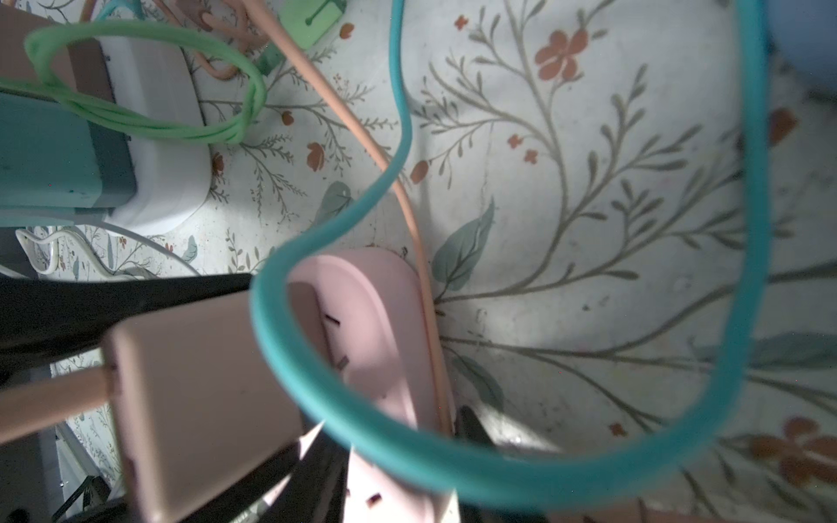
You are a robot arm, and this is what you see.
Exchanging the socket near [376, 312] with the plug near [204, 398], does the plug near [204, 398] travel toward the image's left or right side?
Right
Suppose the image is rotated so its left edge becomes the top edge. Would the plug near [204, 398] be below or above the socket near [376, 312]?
Above
